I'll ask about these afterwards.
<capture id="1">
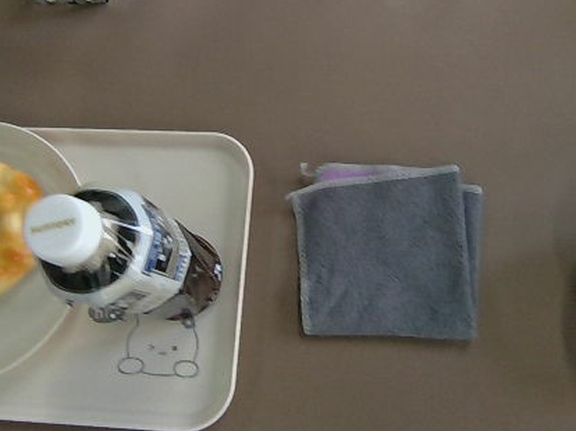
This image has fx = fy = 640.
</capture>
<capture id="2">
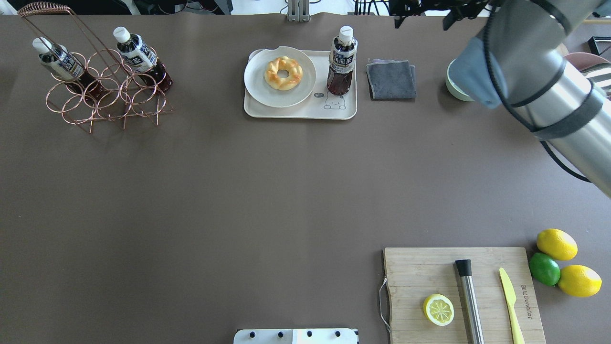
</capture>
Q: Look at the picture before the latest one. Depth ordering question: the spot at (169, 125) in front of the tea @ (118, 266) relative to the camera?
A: Nope.
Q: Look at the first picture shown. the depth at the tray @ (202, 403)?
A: 466 mm.
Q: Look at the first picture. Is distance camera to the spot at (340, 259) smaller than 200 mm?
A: Nope.
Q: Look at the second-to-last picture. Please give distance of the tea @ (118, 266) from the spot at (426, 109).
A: 279 mm.
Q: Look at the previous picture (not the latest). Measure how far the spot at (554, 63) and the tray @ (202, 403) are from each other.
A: 370 mm.
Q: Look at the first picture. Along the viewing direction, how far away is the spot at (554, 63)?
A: 494 mm.
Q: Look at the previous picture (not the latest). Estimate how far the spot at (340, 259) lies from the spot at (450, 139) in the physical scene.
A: 126 mm.
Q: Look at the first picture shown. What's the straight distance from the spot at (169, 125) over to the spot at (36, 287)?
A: 158 mm.
